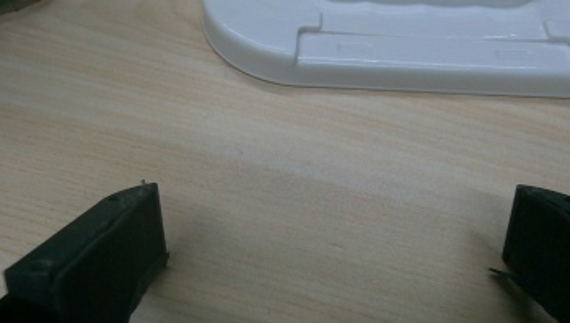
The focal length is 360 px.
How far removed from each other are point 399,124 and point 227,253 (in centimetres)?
6.8

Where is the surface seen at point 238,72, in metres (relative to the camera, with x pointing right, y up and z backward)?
(-0.016, 0.032, -0.129)

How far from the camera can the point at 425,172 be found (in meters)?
0.106

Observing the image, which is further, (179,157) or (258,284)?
(179,157)

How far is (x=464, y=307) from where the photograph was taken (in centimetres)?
8.7

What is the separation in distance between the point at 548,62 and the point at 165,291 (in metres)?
0.136

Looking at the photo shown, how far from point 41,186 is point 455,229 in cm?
12.3

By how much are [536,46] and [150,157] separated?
132 mm

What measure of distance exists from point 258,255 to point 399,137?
0.058 metres

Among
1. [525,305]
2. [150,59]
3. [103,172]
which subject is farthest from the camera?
[150,59]

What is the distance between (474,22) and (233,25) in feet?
0.286

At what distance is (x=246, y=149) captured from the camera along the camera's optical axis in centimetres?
11.3

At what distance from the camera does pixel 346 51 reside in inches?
4.64

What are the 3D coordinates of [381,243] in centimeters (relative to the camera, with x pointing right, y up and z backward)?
(2.7, -2.3, -9.6)

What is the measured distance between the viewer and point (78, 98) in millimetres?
126

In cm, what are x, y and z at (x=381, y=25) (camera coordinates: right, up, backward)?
(3.5, 5.0, -12.9)

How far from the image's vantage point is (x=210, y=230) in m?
0.100

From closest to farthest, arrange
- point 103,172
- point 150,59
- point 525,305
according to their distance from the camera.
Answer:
point 525,305, point 103,172, point 150,59

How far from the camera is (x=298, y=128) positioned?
0.381 feet

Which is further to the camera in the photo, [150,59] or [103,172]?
[150,59]

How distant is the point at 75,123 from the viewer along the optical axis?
0.121m

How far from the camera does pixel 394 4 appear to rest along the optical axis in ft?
0.435

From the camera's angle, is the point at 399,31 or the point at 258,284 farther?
the point at 399,31
